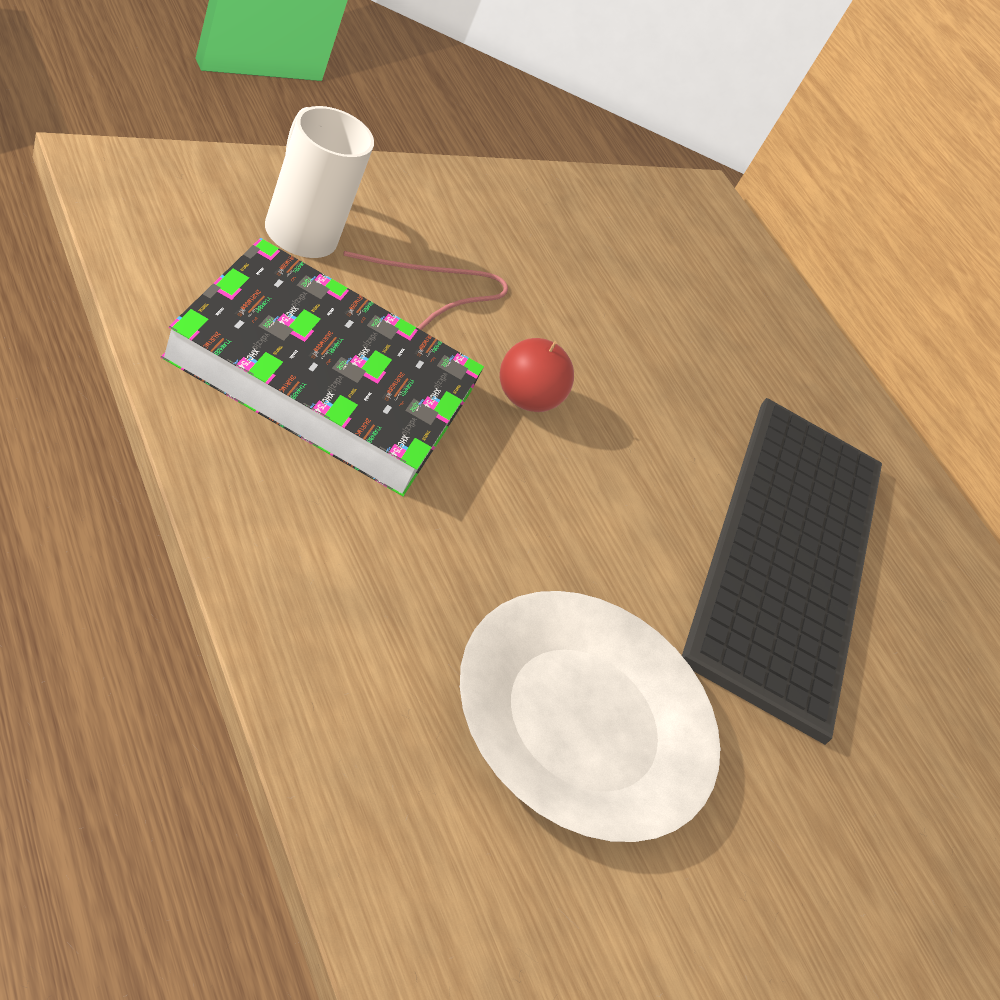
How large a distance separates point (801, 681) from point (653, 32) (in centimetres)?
260.3

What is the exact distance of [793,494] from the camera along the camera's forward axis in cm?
114.5

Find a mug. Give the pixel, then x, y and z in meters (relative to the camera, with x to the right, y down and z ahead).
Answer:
[318, 181], at (-0.152, -0.267, 1.067)

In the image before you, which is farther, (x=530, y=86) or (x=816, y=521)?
(x=530, y=86)

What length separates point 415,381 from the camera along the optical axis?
102.5 centimetres

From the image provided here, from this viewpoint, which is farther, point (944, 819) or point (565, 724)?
point (944, 819)

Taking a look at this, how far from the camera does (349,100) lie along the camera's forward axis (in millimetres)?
2959

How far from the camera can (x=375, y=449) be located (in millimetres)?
968

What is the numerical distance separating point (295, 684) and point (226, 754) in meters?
1.003

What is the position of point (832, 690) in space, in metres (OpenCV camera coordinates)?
(0.264, 0.151, 1.009)

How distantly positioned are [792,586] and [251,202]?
0.585m

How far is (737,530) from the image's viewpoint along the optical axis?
1086 millimetres

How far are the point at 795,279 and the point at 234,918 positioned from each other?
1059 mm

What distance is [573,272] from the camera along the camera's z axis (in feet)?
4.157

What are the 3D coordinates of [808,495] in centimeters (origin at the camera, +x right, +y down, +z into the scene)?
(27.9, -0.4, 115.2)

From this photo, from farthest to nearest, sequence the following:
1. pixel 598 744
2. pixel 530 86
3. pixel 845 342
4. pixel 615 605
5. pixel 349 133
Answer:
pixel 530 86 > pixel 845 342 > pixel 349 133 > pixel 615 605 > pixel 598 744

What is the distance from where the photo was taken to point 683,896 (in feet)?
2.793

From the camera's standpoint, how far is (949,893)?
940mm
